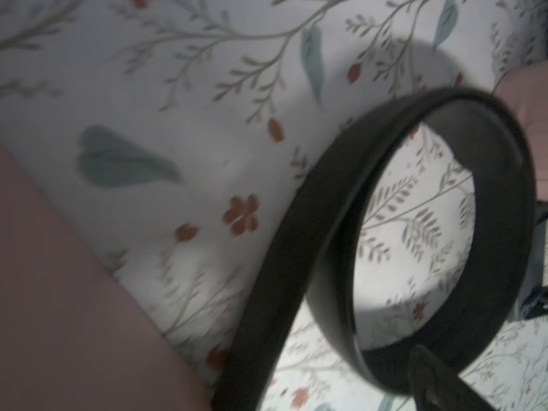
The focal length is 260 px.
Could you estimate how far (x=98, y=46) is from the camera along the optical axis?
0.272ft

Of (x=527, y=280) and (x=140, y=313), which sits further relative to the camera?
(x=527, y=280)

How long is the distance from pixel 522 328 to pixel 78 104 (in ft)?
1.241

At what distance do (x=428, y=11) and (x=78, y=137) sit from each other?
6.76 inches

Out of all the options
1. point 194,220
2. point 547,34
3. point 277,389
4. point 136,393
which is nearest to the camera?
point 136,393

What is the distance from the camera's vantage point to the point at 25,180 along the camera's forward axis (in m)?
0.078

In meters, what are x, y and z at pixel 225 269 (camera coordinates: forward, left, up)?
(0.108, 0.020, -0.025)

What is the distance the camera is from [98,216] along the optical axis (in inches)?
3.45

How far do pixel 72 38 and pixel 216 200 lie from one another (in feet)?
0.206

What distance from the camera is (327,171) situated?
0.112m

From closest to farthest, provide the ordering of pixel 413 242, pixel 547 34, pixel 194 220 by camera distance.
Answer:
pixel 194 220 < pixel 413 242 < pixel 547 34

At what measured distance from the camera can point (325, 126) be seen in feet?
0.394

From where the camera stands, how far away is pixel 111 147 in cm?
8.7

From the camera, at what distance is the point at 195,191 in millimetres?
100

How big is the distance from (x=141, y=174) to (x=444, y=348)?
7.90 inches

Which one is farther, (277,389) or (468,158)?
(468,158)

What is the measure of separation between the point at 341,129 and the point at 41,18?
0.110 metres

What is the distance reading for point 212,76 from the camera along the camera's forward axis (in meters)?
0.097

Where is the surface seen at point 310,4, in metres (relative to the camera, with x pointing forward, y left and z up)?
(0.110, -0.015, 0.078)

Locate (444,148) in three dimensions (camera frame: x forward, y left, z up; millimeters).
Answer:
(159, -107, 33)

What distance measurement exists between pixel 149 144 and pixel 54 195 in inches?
1.23

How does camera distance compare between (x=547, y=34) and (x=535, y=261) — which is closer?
(x=547, y=34)

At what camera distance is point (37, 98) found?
7.8 cm
